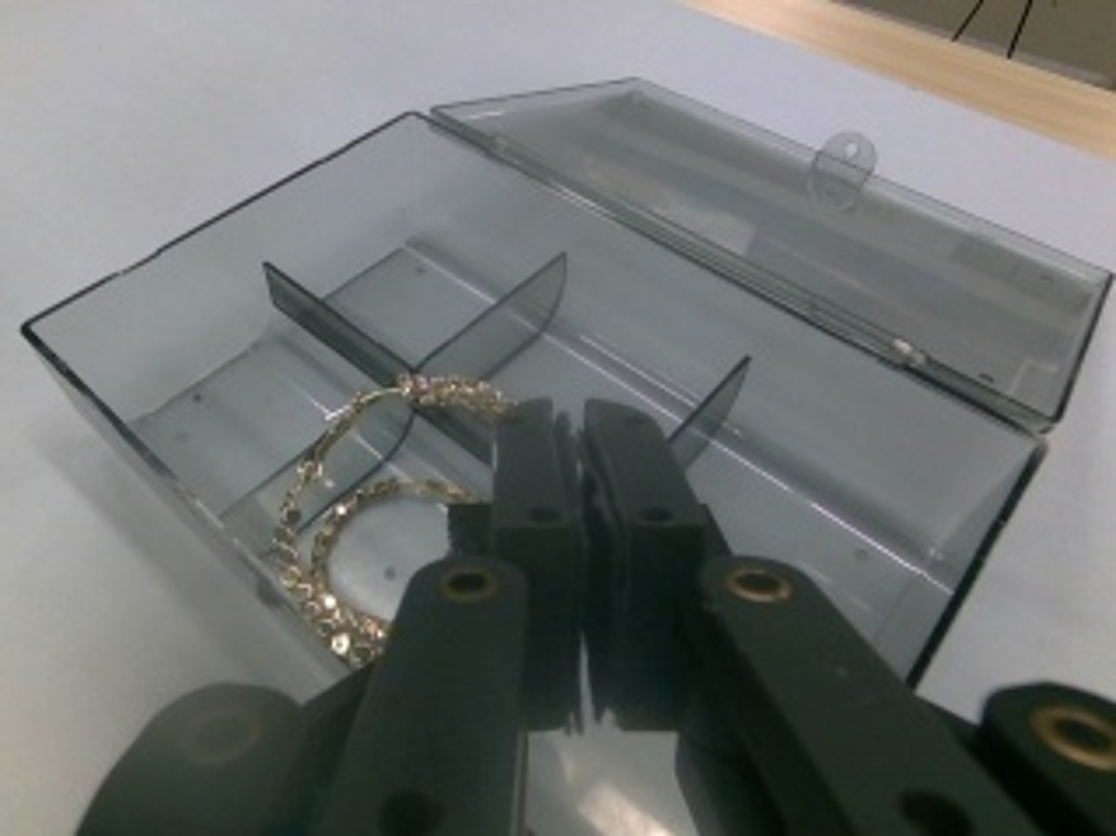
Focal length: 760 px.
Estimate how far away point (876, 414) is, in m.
0.206
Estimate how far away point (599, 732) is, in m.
0.156
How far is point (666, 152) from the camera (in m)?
0.283
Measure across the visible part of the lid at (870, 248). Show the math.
Real size ~ 20.3 cm
Edges: (569, 89), (1079, 358)
Size in the image = sqrt((1079 - 569)**2 + (358 - 89)**2) = 577 px
